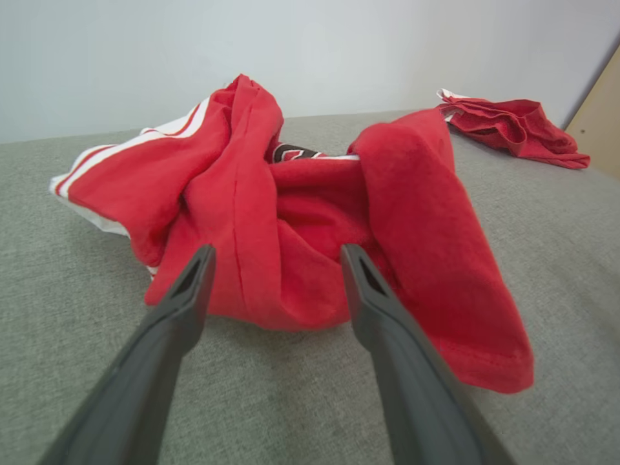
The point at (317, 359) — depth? Approximately 15.1 centimetres
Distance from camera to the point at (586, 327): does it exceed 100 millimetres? Yes
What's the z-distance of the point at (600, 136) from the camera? Approximately 98.8 centimetres
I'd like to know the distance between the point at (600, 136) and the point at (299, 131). Approximately 107.2 centimetres
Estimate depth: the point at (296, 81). Approximately 54.4 centimetres
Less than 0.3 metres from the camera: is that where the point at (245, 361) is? Yes
